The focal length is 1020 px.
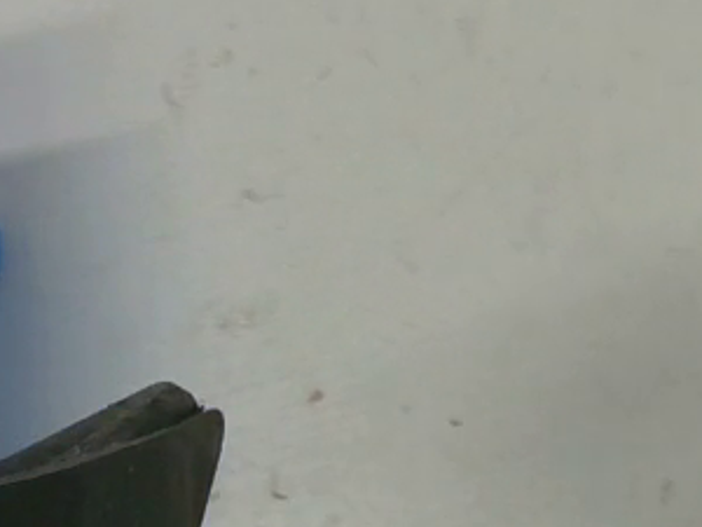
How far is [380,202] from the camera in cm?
33.1

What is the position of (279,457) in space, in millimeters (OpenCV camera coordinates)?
(-19, 57, 301)

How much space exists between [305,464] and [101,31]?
183mm

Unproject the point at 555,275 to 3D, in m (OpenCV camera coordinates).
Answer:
(0.063, 0.004, 0.307)

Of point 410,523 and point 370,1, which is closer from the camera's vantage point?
point 410,523

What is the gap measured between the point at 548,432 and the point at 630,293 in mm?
50

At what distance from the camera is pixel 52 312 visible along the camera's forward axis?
34.0 centimetres

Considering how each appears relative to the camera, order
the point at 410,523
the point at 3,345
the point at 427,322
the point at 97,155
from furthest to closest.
1. the point at 97,155
2. the point at 3,345
3. the point at 427,322
4. the point at 410,523

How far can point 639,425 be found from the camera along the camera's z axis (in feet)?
0.92

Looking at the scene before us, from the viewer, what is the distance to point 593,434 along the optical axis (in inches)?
11.14

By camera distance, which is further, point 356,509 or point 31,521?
point 356,509

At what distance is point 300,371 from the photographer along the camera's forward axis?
0.31 m

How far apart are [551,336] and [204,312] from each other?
108 millimetres

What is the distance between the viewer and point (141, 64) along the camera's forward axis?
14.84 inches

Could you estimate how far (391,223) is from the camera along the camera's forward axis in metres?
0.33

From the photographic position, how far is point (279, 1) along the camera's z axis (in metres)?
0.38

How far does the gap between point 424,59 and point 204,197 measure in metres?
0.09

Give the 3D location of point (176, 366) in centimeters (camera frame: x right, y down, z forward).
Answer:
(-5.1, 3.2, 32.2)

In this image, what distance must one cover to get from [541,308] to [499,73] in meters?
0.09

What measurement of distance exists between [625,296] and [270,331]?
109 mm

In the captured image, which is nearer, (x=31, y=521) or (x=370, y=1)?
(x=31, y=521)

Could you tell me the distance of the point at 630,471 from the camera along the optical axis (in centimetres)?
27.6

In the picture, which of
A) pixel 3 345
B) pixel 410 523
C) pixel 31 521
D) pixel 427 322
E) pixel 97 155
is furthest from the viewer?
pixel 97 155
